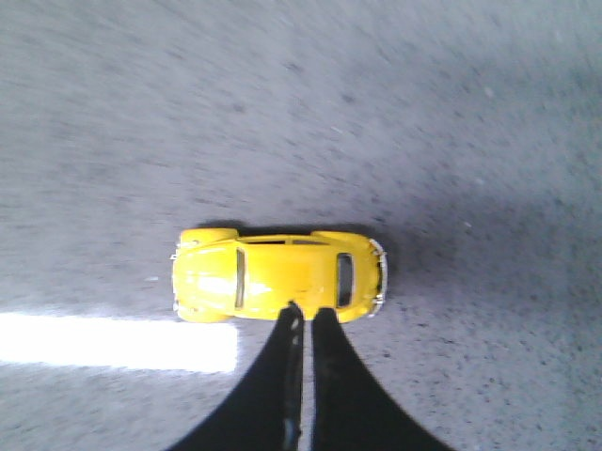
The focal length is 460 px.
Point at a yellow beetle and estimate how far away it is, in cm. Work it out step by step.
Location: (229, 274)
Opposite edges: (172, 275), (387, 275)
Size in pixels = 387 − 172 = 215 px
Actual size ≈ 10.5 cm
Depth = focal length × actual size ÷ size in pixels = 460 × 10.5 ÷ 215 = 22.5 cm
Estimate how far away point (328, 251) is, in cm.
21.3
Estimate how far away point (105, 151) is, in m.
0.252
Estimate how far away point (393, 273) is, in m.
0.251
